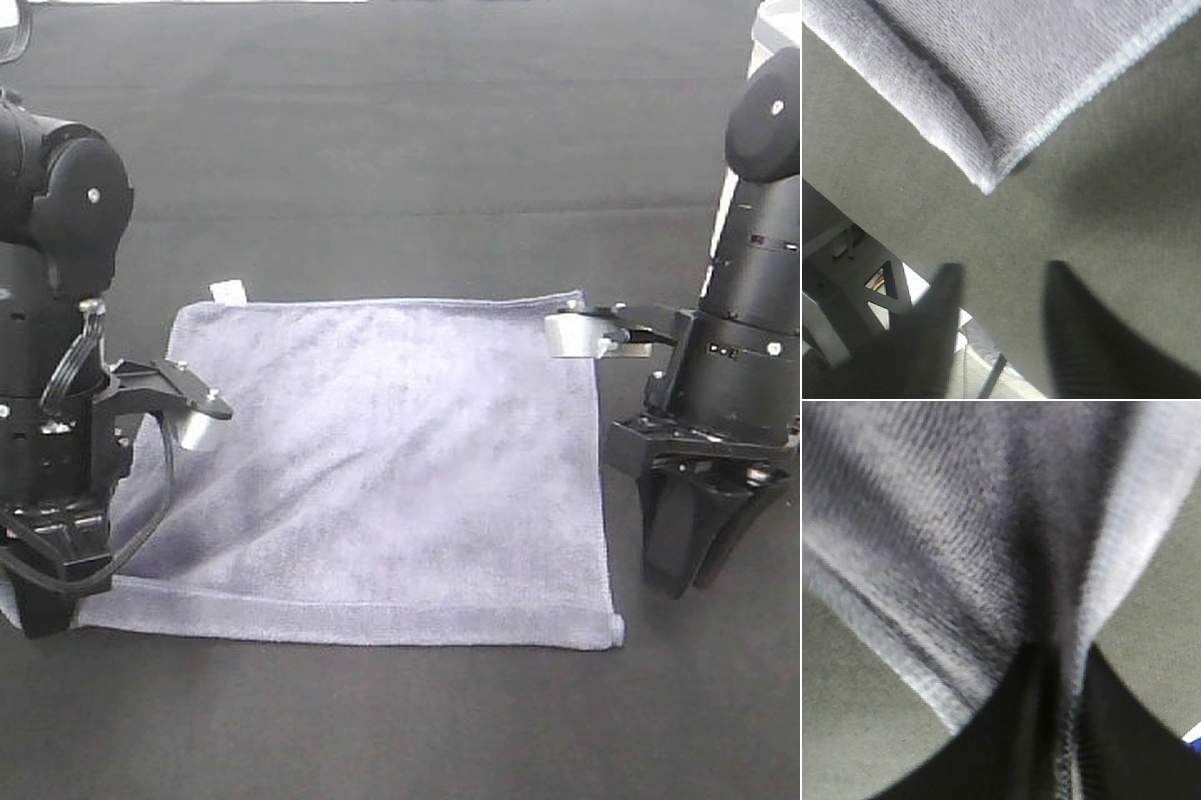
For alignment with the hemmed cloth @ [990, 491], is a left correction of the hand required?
Yes
